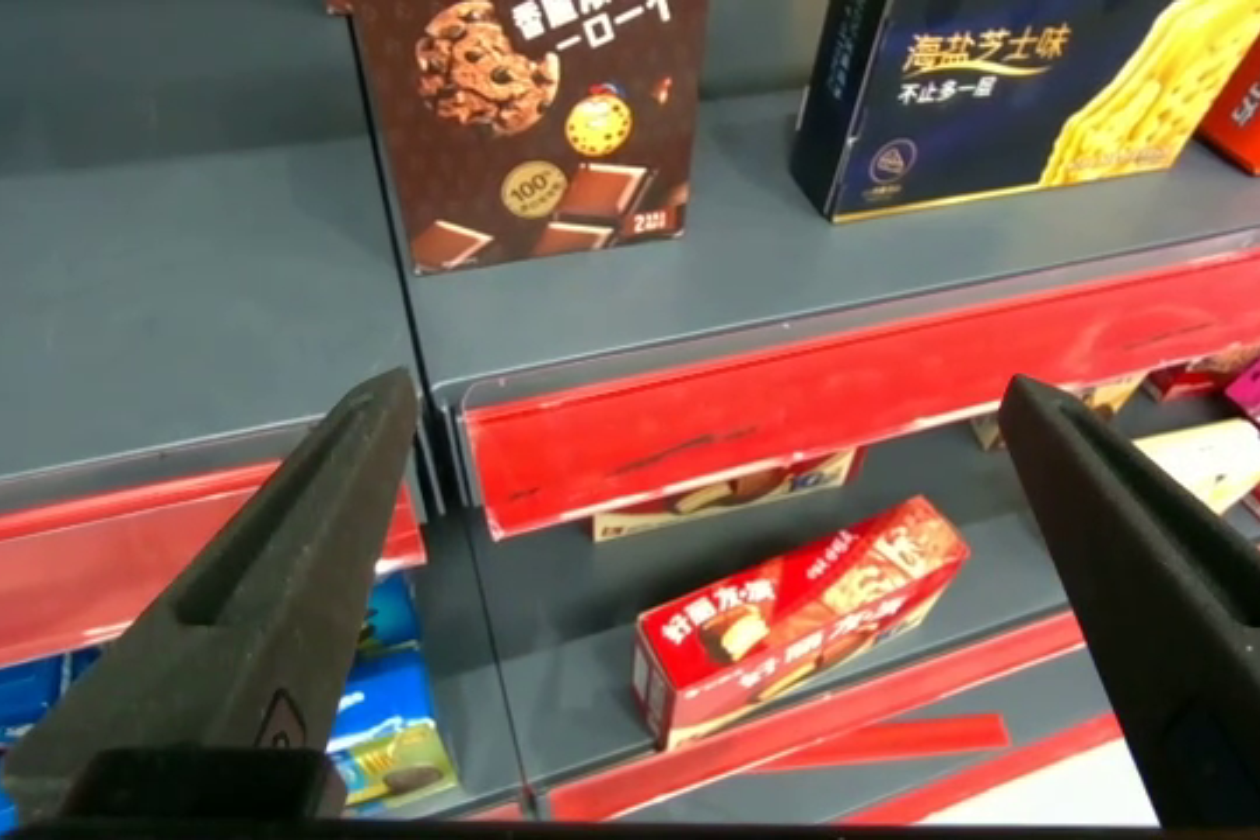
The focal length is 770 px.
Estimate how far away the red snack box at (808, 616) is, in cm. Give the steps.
Real size: about 23.8 cm
Opposite edges: (636, 690), (967, 549)
Size in pixels = sqrt((967 - 636)^2 + (690 - 549)^2) = 360 px
Depth = focal length * real size / size in pixels = 770 * 23.8 / 360 = 50.9 cm
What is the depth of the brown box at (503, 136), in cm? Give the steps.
Real size: about 8.0 cm
Opposite edges: (381, 136), (691, 136)
Size in pixels = 691 - 381 = 310 px
Depth = focal length * real size / size in pixels = 770 * 8.0 / 310 = 19.9 cm
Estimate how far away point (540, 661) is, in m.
0.547
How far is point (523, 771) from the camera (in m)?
0.504
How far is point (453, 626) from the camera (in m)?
0.559
